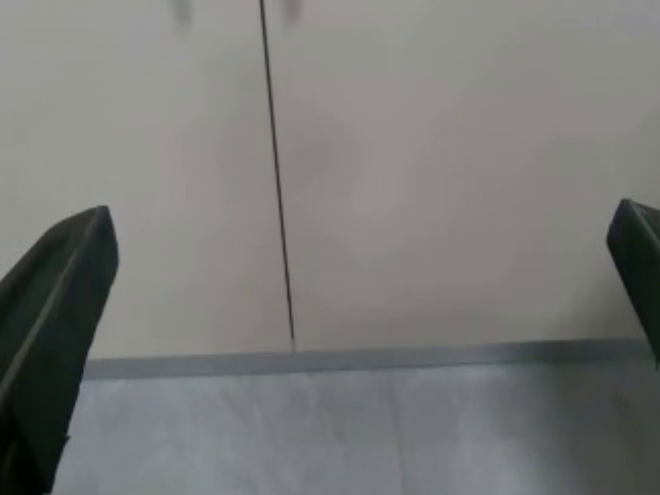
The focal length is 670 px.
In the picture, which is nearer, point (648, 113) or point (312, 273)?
point (648, 113)

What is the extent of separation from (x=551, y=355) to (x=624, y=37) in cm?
50.5

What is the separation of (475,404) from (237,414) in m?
0.320

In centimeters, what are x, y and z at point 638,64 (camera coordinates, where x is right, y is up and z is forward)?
(25.9, 15.3, 55.3)

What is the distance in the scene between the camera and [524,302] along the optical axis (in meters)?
0.764

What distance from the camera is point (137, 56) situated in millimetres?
530

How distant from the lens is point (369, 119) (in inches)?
22.85

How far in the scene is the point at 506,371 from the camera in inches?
36.22

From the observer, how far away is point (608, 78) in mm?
561

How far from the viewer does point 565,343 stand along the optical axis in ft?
2.967

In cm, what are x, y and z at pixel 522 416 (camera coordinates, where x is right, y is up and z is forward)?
(25.4, -22.2, 86.1)

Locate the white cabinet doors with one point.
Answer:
(280, 106)

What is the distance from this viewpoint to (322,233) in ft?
2.213

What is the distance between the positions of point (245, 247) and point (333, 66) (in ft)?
0.734

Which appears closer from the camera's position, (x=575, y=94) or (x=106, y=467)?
(x=575, y=94)

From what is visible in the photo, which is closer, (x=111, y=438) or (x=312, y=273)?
(x=312, y=273)

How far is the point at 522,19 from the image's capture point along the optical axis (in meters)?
0.521

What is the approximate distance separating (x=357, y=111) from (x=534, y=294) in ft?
1.063
